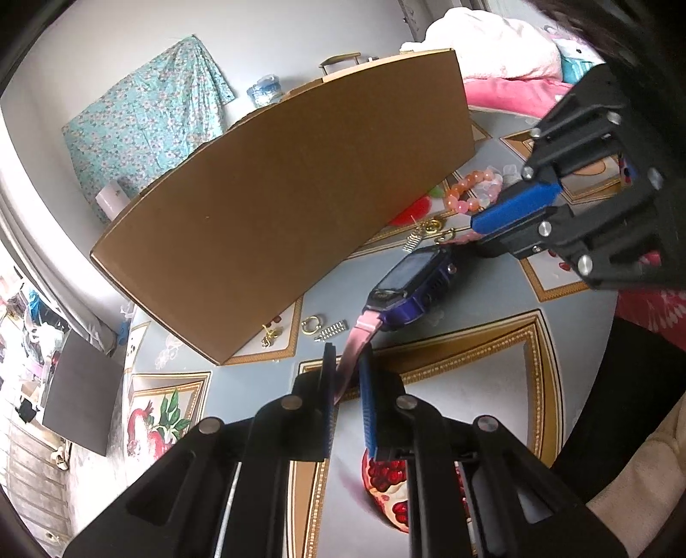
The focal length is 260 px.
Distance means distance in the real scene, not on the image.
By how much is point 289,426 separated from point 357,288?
10.3 cm

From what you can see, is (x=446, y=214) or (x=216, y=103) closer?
(x=446, y=214)

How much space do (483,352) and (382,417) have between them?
63mm

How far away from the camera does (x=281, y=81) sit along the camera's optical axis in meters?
1.524

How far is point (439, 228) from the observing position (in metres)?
0.167

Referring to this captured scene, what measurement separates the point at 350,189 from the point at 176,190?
101 mm

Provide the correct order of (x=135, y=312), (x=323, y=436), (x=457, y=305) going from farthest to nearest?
(x=135, y=312)
(x=457, y=305)
(x=323, y=436)

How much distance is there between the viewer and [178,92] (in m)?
1.190

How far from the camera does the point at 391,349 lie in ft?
0.414

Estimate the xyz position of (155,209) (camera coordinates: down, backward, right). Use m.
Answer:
(-0.037, -0.095, -0.087)

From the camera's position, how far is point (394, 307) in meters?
0.114

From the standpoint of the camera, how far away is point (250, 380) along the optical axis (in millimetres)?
145

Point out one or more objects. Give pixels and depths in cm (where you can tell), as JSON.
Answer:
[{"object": "gold ring", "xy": [311, 324]}, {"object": "watch", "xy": [411, 283]}, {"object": "patterned table", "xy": [471, 386], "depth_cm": 9.9}, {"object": "small metal spring", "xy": [332, 331], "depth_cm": 14.7}, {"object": "large cardboard box", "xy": [278, 193], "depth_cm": 13.0}]

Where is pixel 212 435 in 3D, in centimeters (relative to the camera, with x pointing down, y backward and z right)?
(4.2, -6.1, -3.8)

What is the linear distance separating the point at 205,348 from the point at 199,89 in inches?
81.04

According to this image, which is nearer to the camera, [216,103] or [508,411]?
[508,411]

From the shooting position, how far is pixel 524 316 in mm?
107

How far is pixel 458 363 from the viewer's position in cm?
10.8
